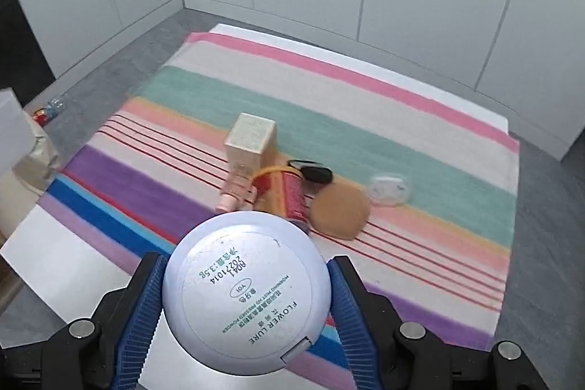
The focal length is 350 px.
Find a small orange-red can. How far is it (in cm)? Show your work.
Location: (281, 185)
Endpoints: (254, 203), (304, 197)
Size in the image = √((304 - 254)² + (203 - 197)²) = 50 px
Actual size ≈ 4.9 cm
Distance from the camera = focal length · actual size / size in the image = 350 · 4.9 / 50 = 34.3 cm
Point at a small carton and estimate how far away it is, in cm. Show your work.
Location: (252, 137)
Endpoints: (243, 173), (258, 116)
Size in the image = √((258 - 243)² + (173 - 116)²) = 59 px
Actual size ≈ 6.6 cm
Distance from the camera = focal length · actual size / size in the image = 350 · 6.6 / 59 = 39.2 cm
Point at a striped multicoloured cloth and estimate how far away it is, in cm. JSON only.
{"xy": [144, 180], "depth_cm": 42.1}
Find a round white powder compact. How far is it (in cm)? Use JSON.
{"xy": [246, 286], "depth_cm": 10.7}
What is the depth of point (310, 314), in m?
0.103
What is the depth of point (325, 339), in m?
0.295
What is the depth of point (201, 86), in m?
0.519
